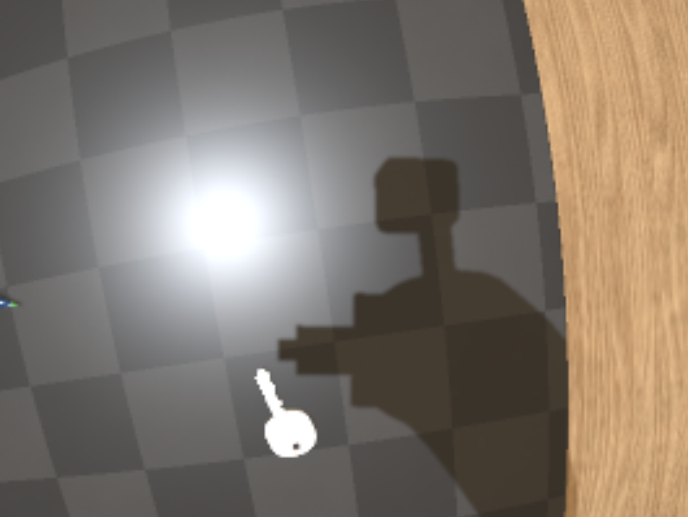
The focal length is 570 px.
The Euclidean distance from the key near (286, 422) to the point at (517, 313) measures 12.6 centimetres.
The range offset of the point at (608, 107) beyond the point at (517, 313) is 71.6 centimetres.
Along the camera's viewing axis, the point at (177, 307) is 26.0 centimetres out.
